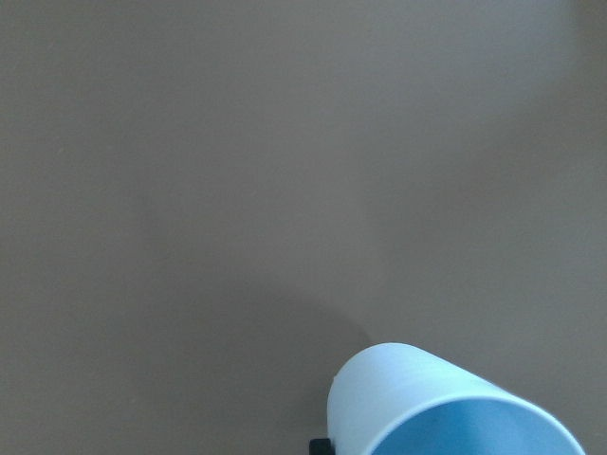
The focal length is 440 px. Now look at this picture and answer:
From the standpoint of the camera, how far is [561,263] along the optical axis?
0.823ft

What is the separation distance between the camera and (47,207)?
213mm

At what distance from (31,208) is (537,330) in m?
0.273

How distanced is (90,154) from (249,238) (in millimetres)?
88

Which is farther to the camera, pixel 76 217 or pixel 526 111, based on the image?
pixel 526 111

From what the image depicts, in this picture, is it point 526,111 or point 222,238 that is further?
point 526,111

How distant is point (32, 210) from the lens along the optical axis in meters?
0.212

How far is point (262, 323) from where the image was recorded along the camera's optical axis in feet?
0.743

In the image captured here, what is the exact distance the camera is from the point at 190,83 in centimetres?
22.4

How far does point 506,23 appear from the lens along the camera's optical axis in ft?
0.818

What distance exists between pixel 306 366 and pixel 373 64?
0.538 feet

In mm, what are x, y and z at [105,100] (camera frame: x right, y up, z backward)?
(-98, 64, -218)

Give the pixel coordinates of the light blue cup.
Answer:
(446, 408)

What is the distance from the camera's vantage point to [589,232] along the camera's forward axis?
0.832 feet

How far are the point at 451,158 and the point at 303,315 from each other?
0.385 ft

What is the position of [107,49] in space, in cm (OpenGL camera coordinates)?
(-9.8, 9.0, -21.9)

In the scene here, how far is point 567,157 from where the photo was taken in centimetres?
25.2

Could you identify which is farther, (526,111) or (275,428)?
(526,111)
